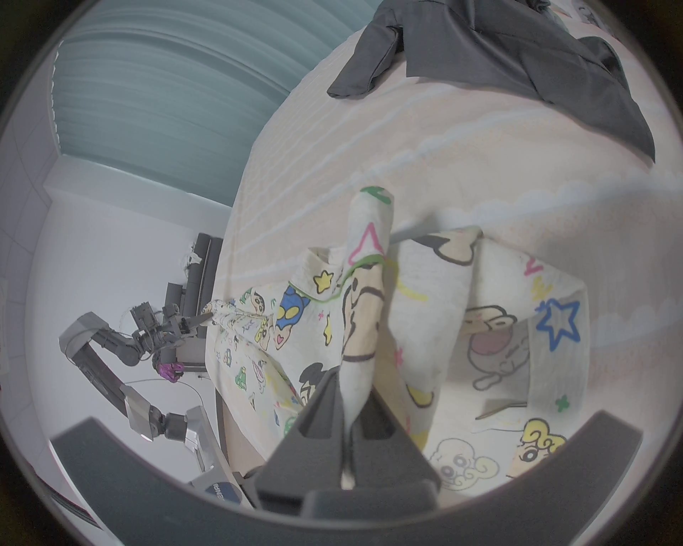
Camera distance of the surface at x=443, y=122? About 0.121 meters.
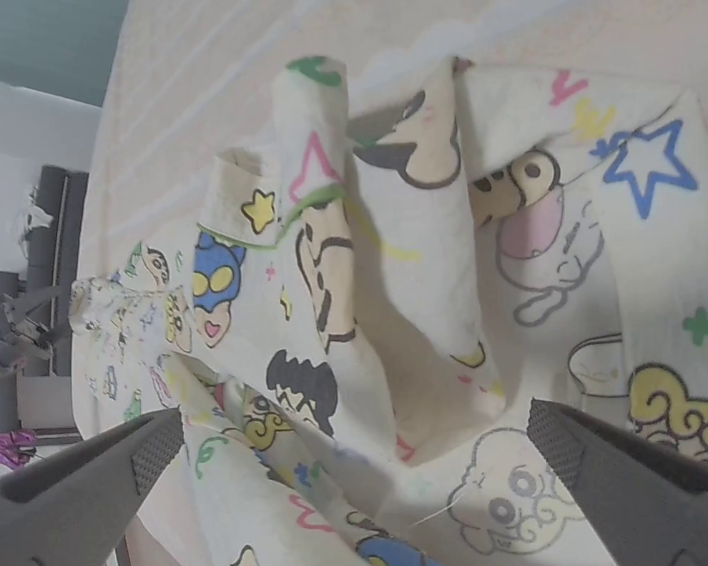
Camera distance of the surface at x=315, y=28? About 0.173 meters.
